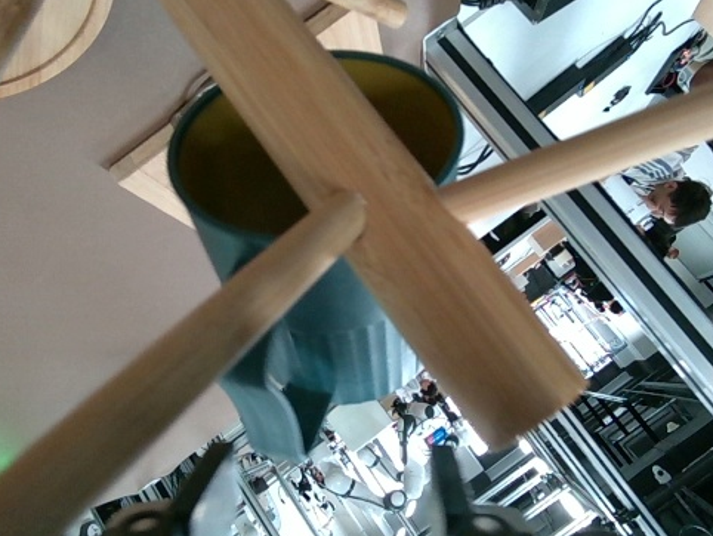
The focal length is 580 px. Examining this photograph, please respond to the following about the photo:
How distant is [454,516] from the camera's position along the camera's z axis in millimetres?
118

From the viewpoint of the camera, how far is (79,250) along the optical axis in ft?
1.66

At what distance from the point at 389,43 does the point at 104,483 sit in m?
0.52

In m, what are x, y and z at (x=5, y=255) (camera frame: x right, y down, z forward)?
(-0.274, -0.010, 0.449)

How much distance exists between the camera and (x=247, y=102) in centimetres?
12.4

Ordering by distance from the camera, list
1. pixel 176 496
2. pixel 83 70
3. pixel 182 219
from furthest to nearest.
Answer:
pixel 182 219 > pixel 83 70 > pixel 176 496

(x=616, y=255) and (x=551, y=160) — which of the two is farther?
(x=616, y=255)

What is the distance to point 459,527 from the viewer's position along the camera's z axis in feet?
0.37

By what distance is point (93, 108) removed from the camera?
1.255 feet

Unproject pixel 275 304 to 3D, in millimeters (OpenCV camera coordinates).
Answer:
(-13, 6, 94)

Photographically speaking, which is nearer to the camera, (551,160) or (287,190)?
(551,160)

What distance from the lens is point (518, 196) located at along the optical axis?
111 mm

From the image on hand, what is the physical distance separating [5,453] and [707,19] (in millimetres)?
1396

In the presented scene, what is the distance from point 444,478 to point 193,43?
11.6 cm

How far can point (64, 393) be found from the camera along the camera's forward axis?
0.75 m

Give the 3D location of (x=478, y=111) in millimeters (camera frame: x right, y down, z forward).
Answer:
(118, -150, 552)

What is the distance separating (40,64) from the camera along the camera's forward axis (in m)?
0.32

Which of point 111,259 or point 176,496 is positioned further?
point 111,259

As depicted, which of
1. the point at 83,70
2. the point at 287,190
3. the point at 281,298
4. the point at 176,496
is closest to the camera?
the point at 281,298

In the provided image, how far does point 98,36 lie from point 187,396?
0.33 meters

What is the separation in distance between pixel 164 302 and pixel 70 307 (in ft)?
0.47

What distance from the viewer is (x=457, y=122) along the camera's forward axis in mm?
144

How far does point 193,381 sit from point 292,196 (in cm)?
9.9
